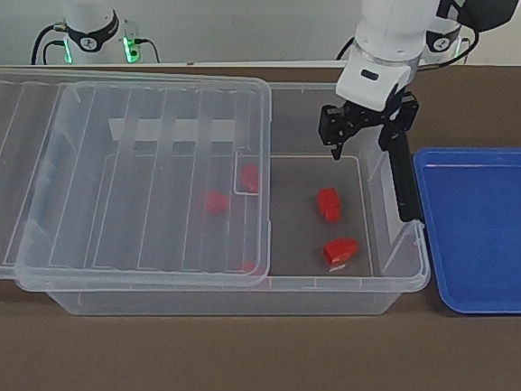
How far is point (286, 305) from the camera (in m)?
0.92
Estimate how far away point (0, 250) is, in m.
0.77
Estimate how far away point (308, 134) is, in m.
1.14
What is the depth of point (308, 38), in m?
2.00
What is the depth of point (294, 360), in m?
0.87
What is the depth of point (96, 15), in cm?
123.3
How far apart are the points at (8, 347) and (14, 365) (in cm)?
3.4
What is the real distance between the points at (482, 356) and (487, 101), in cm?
56.1
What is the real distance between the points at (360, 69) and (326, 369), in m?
0.47
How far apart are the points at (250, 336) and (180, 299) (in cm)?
13.2
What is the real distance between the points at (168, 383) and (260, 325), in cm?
16.7
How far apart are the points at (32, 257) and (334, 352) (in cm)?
47.6
